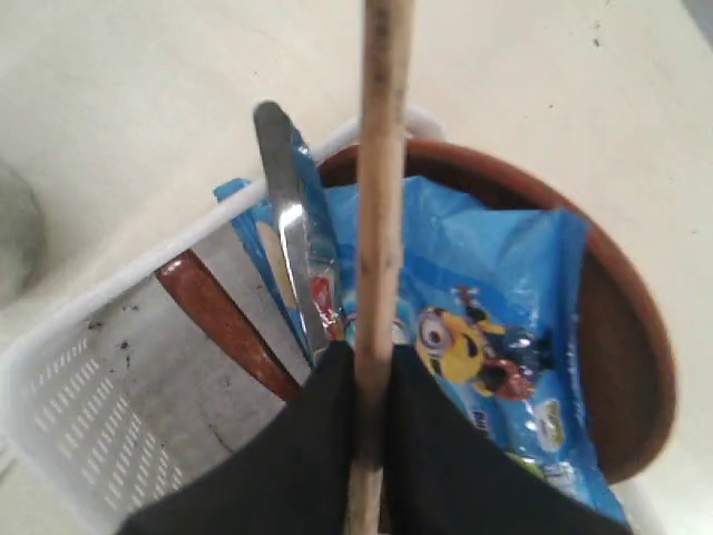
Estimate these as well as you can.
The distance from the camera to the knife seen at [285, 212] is 157 millimeters.
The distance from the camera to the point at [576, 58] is 293 millimeters.
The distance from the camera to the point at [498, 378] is 149 millimeters.
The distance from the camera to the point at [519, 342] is 141 millimeters.
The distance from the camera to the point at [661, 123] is 317 millimeters.
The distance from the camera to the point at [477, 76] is 274 millimeters.
